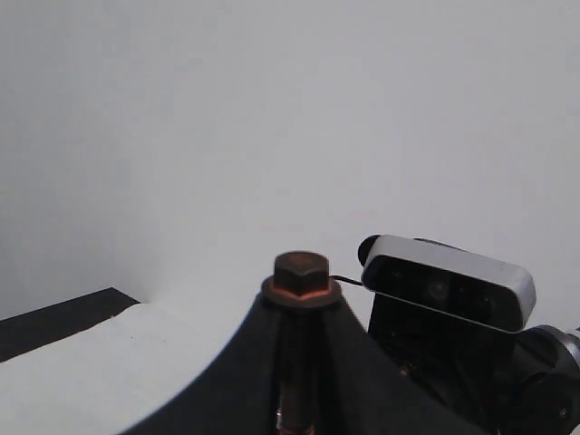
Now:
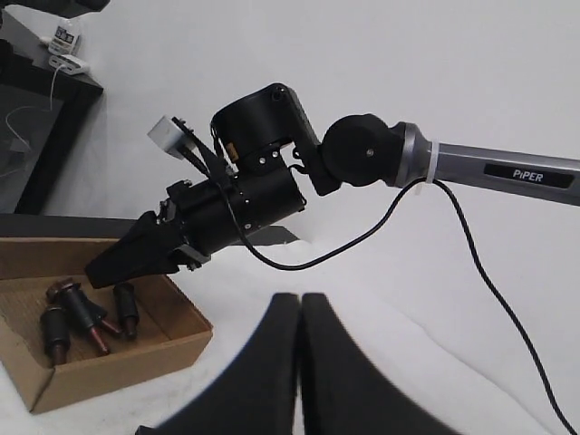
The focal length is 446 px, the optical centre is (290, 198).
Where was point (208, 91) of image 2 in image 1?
out of view
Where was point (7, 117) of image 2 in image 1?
out of view
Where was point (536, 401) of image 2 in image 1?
hidden
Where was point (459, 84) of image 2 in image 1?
[278, 114]
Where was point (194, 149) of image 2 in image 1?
moved
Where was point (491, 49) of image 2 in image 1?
[304, 76]
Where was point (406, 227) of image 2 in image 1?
[249, 270]
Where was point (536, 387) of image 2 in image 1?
hidden
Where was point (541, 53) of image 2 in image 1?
[351, 79]
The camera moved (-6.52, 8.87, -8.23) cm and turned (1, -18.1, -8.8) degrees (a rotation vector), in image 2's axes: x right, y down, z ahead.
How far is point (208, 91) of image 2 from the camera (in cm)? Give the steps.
Same point in image 1: out of view, so can't triangulate
Estimated depth ~ 111.4 cm
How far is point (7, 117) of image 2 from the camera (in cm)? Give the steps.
Same point in image 1: out of view, so can't triangulate
Estimated depth ~ 128.2 cm
